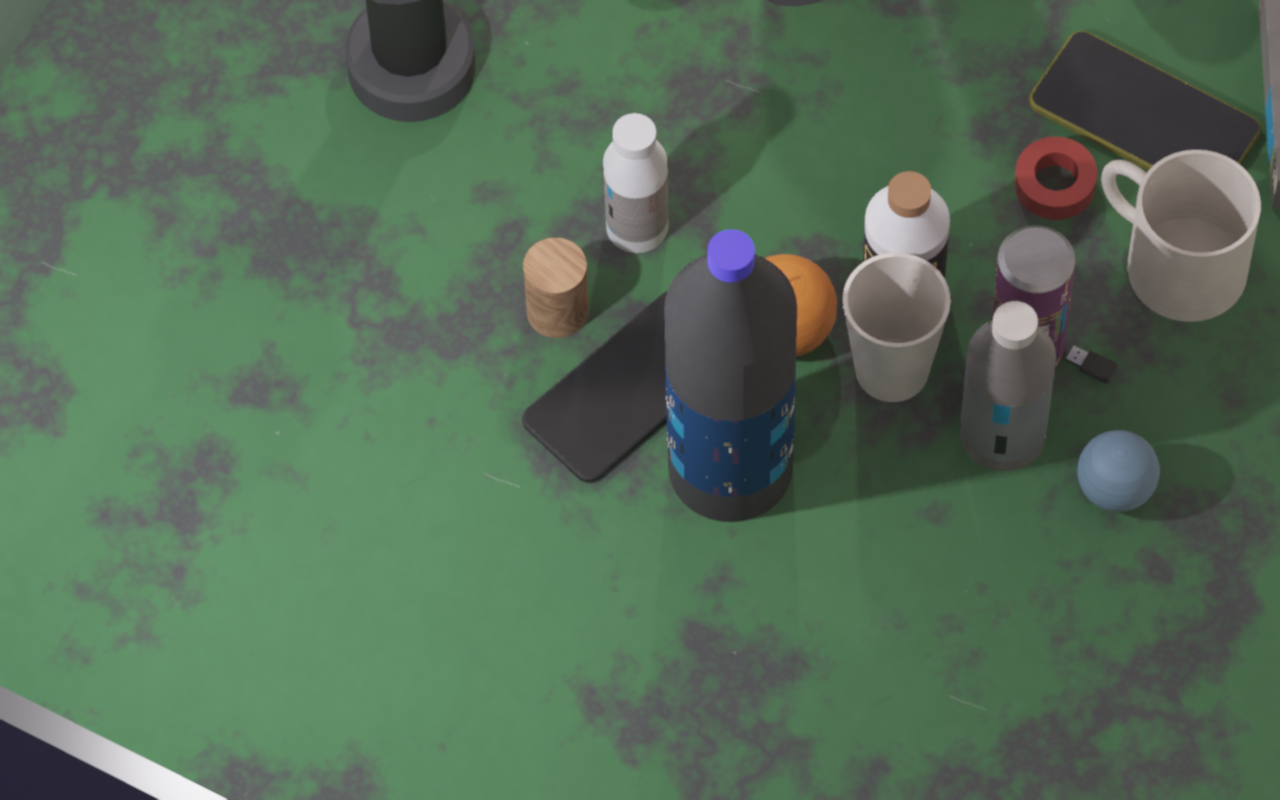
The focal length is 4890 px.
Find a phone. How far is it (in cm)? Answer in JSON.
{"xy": [1137, 105], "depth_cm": 356.3}
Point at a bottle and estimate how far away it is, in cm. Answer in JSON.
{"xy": [636, 186], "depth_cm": 343.9}
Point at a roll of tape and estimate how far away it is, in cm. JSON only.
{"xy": [1060, 157], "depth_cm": 353.9}
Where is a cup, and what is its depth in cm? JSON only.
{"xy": [895, 323], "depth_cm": 346.7}
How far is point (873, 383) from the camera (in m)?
3.441
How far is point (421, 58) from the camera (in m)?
3.534
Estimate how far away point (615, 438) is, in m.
3.444
